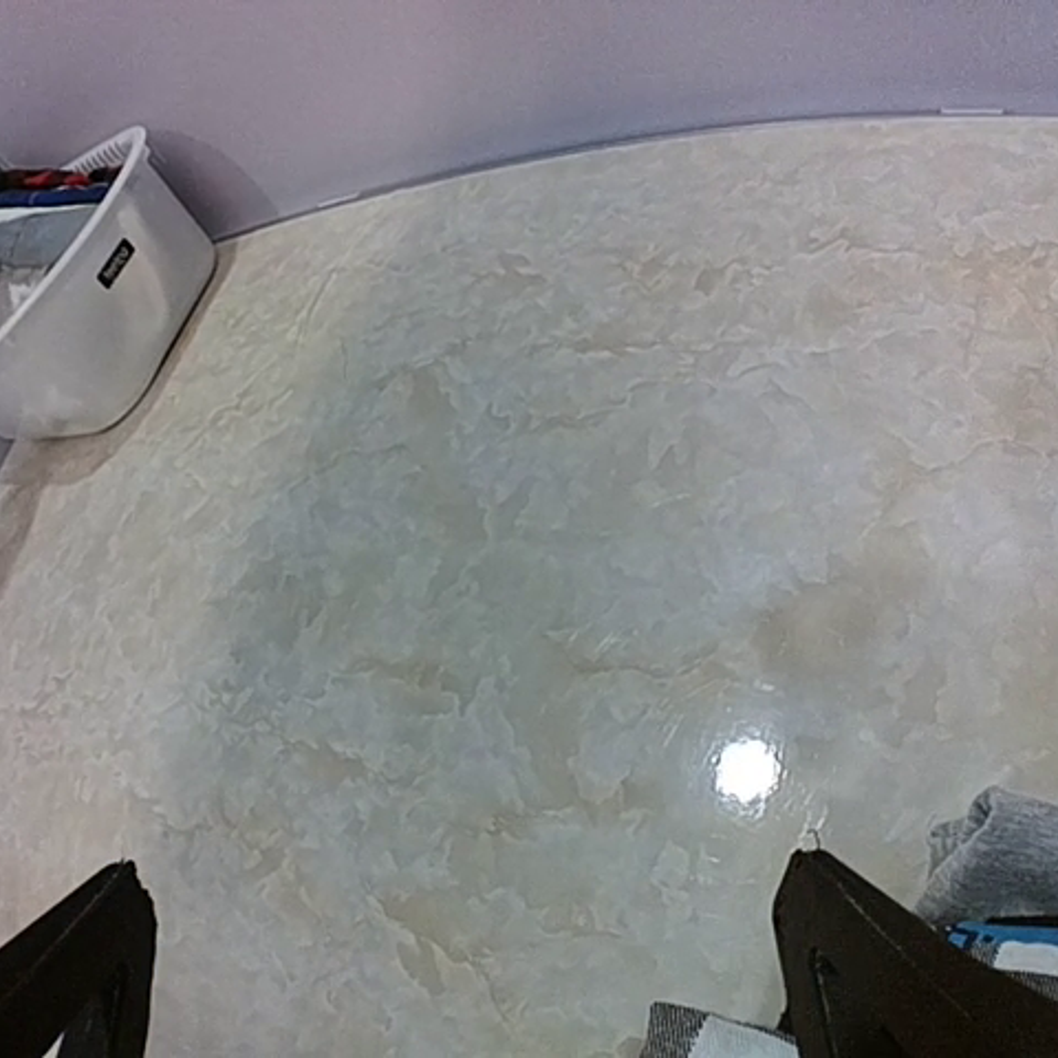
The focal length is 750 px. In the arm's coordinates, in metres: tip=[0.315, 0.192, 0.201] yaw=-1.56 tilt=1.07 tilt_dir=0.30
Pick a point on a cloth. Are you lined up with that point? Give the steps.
Cloth: pixel (1019, 858)
Spot straight below the gripper: (712, 919)
Gap right in the image ≈ 0.106 m
Gap up in the image ≈ -0.003 m
Image right, in the arm's axes = (cos(yaw), sin(yaw)) = (cos(-1.56), sin(-1.56)) = (0.011, -1.000)
Image up, in the arm's axes = (-sin(yaw), cos(yaw)) = (1.000, 0.011)
Move = gap right × image right + gap up × image up = 0.106 × (0.011, -1.000) + (-0.003) × (1.000, 0.011) = (-0.002, -0.106) m
Goal = tip + move = (0.315, 0.192) + (-0.002, -0.106) = (0.313, 0.086) m
Length of the move = √((-0.002)² + (-0.106)²) = 0.106 m
Lined up (within 0.02 m)? 0.106 ≥ 0.02, so no
